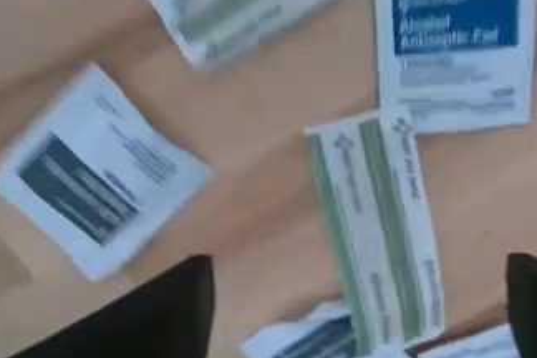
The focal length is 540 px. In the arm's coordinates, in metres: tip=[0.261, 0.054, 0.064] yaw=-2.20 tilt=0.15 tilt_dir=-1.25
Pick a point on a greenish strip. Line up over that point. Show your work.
Greenish strip: pixel (380, 231)
Going straight down, the gripper lands at: (327, 196)
Gap right in the image ≈ 0.018 m
Gap up in the image ≈ -0.013 m
Image right, in the arm's axes = (cos(yaw), sin(yaw)) = (cos(-2.20), sin(-2.20)) = (-0.589, -0.808)
Image up, in the arm's axes = (-sin(yaw), cos(yaw)) = (0.808, -0.589)
Move = gap right × image right + gap up × image up = 0.018 × (-0.589, -0.808) + (-0.013) × (0.808, -0.589) = (-0.021, -0.007) m
Goal = tip + move = (0.261, 0.054) + (-0.021, -0.007) = (0.240, 0.047) m
Length of the move = √((-0.021)² + (-0.007)²) = 0.022 m
Lined up before moving (within 0.02 m)? 0.022 ≥ 0.02, so no
